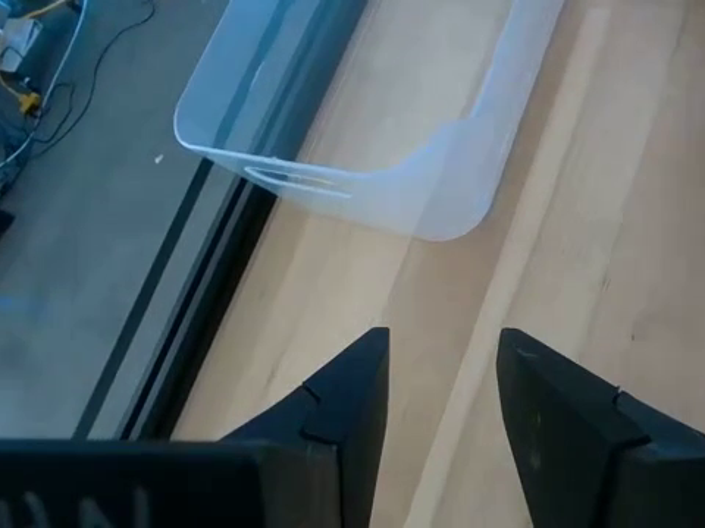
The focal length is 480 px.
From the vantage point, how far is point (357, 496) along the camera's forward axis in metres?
0.070

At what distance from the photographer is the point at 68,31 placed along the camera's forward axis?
9.082ft

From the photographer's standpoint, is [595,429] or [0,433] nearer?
[595,429]

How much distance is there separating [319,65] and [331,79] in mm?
11

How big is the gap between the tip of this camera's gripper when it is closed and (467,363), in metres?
0.108

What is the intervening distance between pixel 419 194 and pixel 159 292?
168.5cm

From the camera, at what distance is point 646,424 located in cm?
5.7

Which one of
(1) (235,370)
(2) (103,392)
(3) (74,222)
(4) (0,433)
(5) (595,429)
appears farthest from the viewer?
(3) (74,222)

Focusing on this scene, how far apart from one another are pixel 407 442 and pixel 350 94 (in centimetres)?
20.5

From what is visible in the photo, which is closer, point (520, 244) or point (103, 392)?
point (520, 244)

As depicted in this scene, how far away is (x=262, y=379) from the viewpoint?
262 mm

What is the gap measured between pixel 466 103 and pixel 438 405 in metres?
0.159

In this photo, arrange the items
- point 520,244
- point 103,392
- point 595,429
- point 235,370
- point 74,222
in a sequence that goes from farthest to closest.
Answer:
1. point 74,222
2. point 103,392
3. point 235,370
4. point 520,244
5. point 595,429

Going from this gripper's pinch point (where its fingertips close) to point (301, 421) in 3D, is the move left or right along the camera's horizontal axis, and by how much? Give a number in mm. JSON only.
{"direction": "left", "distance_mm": 29}

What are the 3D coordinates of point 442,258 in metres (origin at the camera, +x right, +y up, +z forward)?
(0.045, 0.003, 0.231)

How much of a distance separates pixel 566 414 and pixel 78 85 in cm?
296.9

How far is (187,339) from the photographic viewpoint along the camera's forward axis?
27.8 centimetres

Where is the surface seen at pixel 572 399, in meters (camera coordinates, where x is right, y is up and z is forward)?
(0.032, -0.020, 0.065)

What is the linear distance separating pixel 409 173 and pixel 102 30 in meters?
3.007

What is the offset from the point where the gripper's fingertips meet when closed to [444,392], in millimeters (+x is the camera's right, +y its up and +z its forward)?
(19, -38, 102)

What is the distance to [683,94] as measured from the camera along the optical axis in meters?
0.198

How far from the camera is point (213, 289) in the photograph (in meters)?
0.283

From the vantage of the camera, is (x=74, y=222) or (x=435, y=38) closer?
(x=435, y=38)

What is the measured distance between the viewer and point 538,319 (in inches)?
7.84

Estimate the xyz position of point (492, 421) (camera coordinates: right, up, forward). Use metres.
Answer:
(0.059, -0.067, 0.195)

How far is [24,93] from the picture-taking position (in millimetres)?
2659

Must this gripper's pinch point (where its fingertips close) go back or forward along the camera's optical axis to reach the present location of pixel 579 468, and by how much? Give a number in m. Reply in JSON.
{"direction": "back", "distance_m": 0.045}
